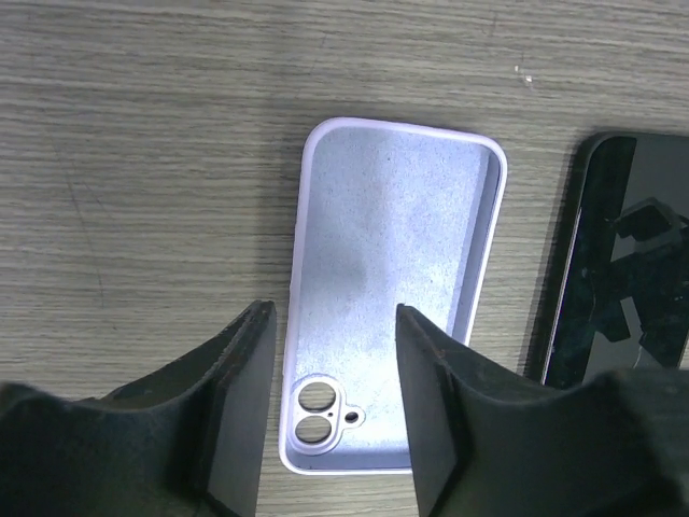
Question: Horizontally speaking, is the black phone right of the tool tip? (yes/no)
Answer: Yes.

